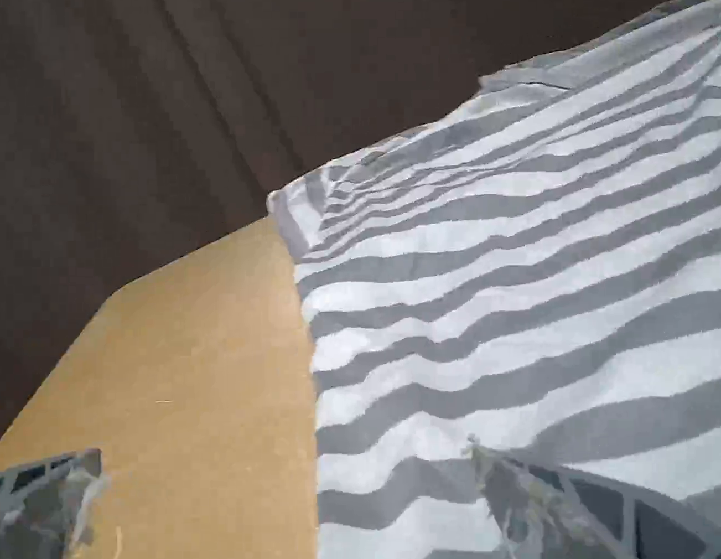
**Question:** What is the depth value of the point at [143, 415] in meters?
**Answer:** 0.245 m

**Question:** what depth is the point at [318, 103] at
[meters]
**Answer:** 0.968 m

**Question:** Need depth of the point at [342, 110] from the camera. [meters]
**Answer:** 0.977 m

